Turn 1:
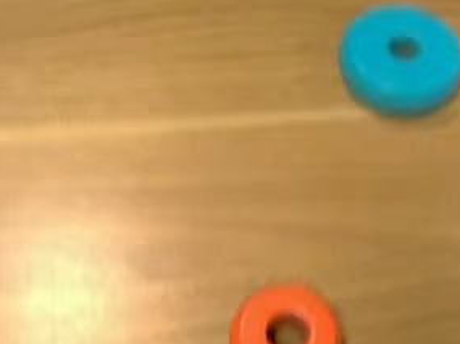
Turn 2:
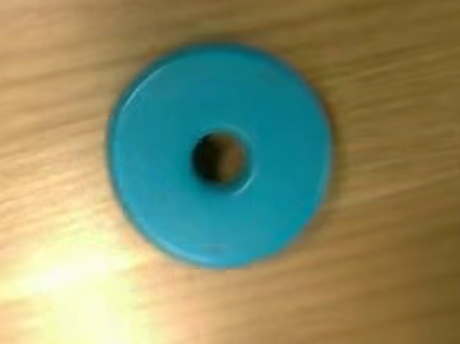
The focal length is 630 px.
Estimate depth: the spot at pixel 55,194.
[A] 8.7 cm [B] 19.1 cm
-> [B]
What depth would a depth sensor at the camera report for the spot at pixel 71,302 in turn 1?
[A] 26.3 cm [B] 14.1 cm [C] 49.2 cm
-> [A]
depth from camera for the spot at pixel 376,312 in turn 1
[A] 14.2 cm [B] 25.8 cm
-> [B]
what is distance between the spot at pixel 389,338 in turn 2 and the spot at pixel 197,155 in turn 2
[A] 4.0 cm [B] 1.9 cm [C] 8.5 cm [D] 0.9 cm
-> [C]
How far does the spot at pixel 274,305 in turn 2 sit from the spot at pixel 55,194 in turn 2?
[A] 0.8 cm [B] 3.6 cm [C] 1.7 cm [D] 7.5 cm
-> [D]
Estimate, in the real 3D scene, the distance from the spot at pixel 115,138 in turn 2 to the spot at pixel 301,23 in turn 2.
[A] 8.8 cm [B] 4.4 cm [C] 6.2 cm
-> [C]
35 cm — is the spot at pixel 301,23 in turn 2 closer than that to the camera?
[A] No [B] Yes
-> [B]
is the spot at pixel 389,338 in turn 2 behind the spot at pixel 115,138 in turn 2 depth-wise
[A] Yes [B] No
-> [A]
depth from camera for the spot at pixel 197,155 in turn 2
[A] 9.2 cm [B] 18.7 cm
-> [B]
